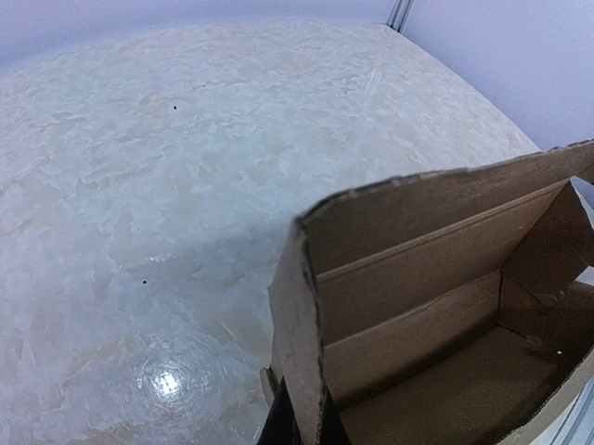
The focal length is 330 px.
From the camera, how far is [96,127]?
0.912 ft

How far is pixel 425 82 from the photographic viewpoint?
0.482 meters

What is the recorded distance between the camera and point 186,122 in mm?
303

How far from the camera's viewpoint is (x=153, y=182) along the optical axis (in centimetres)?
25.2

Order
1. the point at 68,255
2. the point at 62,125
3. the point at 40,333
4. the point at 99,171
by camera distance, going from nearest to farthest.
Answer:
1. the point at 40,333
2. the point at 68,255
3. the point at 99,171
4. the point at 62,125

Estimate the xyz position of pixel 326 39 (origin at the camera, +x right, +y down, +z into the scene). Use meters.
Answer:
(0.048, -0.317, 0.503)

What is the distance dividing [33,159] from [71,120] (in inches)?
2.54

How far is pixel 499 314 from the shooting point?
0.209 m

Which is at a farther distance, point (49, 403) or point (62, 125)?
point (62, 125)

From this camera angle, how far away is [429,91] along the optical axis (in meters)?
0.462

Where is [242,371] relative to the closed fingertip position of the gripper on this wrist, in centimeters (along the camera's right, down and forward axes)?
(-3.4, 3.8, 8.6)

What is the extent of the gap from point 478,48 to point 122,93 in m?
0.663

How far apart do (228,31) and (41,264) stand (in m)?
0.443

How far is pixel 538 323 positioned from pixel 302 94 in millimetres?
337

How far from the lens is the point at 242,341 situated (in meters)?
0.192

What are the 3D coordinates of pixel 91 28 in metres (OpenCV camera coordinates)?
(-0.337, -0.318, 0.394)

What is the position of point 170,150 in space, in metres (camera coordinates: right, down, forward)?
(-0.115, -0.065, 0.276)

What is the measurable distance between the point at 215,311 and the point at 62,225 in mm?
141

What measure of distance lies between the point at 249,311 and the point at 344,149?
192 millimetres

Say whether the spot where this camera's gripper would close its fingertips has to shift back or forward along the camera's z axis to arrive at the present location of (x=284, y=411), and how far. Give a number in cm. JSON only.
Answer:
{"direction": "back", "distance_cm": 2.3}

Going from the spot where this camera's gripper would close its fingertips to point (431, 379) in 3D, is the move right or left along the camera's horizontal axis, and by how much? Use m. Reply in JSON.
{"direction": "right", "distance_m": 0.090}

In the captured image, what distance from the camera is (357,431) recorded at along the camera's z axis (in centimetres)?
17.0

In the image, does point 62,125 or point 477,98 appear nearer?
point 62,125

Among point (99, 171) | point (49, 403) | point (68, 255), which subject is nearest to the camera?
point (49, 403)

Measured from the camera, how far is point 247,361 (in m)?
0.185

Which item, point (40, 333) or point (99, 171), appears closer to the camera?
point (40, 333)

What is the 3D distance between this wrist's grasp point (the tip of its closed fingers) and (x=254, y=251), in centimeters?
14.5
